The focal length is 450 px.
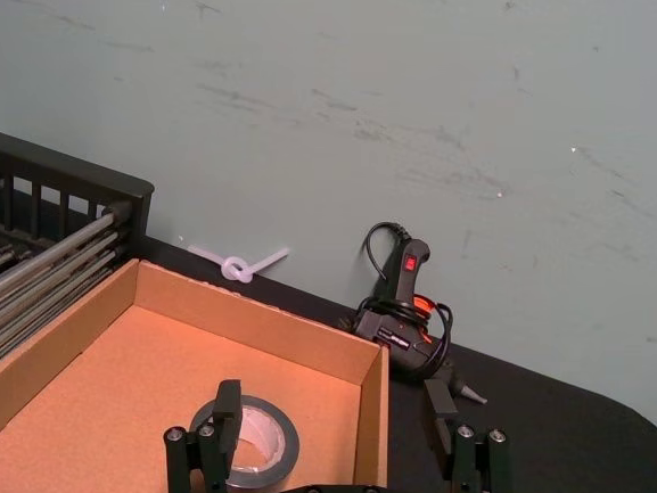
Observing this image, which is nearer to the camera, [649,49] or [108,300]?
[108,300]

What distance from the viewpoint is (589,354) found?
415mm

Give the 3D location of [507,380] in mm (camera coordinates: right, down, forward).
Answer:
(162, 122, 406)

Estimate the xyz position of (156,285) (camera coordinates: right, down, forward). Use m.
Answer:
(-0.130, 0.029, 0.333)

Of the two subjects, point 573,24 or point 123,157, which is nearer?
point 573,24

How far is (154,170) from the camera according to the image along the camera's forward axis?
0.417 m

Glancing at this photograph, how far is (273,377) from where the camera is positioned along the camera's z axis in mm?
320

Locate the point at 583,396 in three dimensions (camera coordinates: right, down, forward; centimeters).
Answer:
(23.9, 14.1, 41.9)

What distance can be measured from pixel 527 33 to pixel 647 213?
171mm

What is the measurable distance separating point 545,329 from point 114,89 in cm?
44.6

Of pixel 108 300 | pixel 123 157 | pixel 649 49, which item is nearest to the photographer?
pixel 108 300

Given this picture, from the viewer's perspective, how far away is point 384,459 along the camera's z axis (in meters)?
0.233

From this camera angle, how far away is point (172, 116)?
39.5cm

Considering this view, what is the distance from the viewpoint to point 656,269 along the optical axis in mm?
376

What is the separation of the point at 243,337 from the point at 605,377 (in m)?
0.340

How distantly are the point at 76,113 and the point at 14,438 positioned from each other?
0.301 meters

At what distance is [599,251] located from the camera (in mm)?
377

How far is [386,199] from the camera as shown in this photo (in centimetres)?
38.9

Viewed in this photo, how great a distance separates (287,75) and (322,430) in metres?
0.271

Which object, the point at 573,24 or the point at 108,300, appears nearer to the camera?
the point at 108,300

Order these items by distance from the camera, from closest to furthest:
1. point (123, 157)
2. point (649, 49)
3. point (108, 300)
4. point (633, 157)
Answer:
point (108, 300), point (649, 49), point (633, 157), point (123, 157)

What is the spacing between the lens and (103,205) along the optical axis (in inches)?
13.70

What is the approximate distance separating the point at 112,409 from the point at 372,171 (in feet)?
0.856
